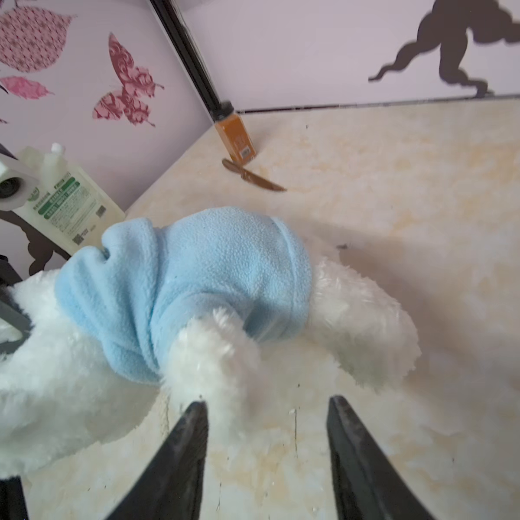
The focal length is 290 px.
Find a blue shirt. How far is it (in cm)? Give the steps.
Position in the image: (226, 258)
Endpoints: (76, 324), (303, 246)
Size in the image = √((303 − 76)² + (324 − 246)²) = 240 px
Real size ≈ 13.5 cm
Depth = focal length × real size ÷ size in the image = 290 × 13.5 ÷ 240 = 16.3 cm
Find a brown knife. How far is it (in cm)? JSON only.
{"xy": [232, 167], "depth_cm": 58.7}
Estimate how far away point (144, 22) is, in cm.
68.2
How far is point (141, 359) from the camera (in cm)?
16.3
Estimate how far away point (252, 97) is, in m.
0.745
